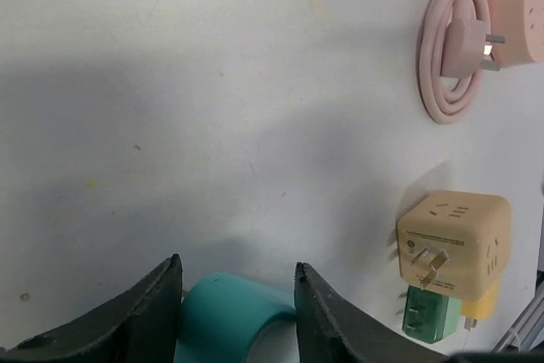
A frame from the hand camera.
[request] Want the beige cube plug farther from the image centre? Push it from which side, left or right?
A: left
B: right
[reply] A
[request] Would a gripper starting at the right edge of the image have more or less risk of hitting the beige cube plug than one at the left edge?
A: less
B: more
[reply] B
